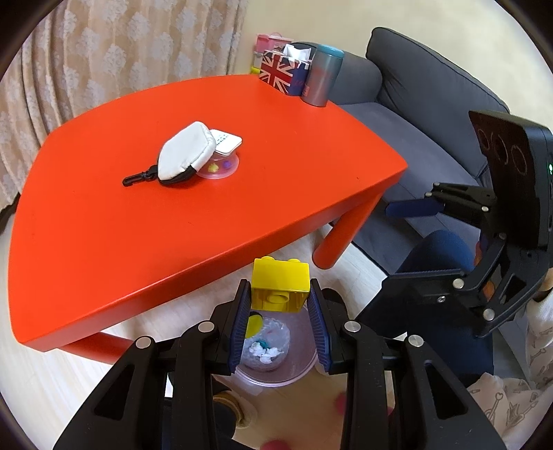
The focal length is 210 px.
Q: distance camera the grey tumbler seen at column 321, row 81
Report lengths in cm. A rough figure will do.
A: 39
Q: distance camera the bin seen at column 276, row 360
Report lengths in cm. A rough figure will do.
A: 51
Q: distance camera the small white box seen at column 225, row 141
Report lengths in cm. A rough figure will do.
A: 23
Q: distance camera the white pouch seen at column 184, row 155
Report lengths in cm. A rough figure will do.
A: 20
Q: distance camera the point at column 180, row 299
Report lengths in cm. A rough figure will do.
A: 59
